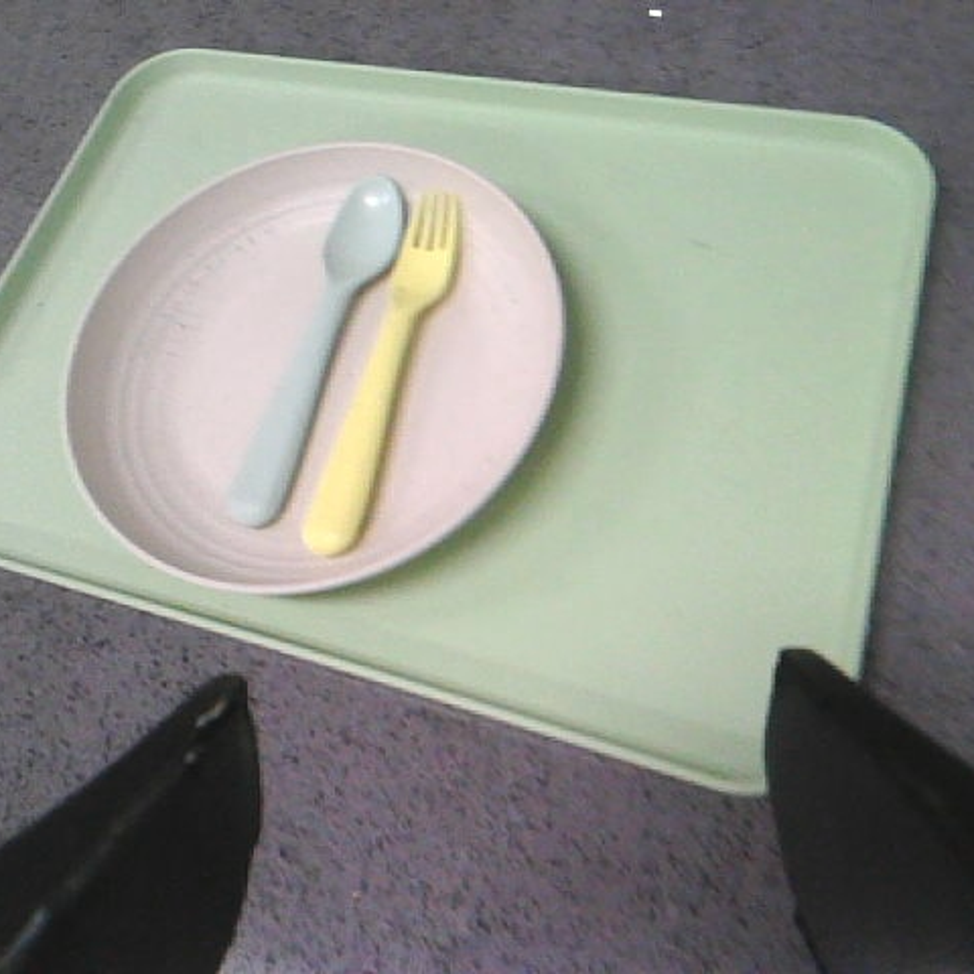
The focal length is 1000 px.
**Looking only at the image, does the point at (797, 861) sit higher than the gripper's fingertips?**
No.

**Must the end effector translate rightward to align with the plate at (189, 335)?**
No.

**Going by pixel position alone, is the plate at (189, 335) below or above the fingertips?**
The plate at (189, 335) appears above the fingertips in the photo.

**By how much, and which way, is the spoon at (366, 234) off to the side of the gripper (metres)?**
The lateral offset of the spoon at (366, 234) from the gripper fingertips is 0.064m to the left.

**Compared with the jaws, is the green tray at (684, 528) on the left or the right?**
From the hand's current position, the green tray at (684, 528) is to the right.

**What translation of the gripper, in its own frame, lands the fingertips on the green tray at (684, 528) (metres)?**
Measured from the fingertips in the gripper frame, the green tray at (684, 528) lies 0.060m to the right, 0.074m down and 0.224m forward.

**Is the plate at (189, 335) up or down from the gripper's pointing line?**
In the tool frame, the vertical direction toward the plate at (189, 335) is down.

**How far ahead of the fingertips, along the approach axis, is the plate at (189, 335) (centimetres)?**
The axial distance from the jaws to the plate at (189, 335) is 32.6cm.

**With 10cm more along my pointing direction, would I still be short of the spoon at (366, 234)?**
Yes.

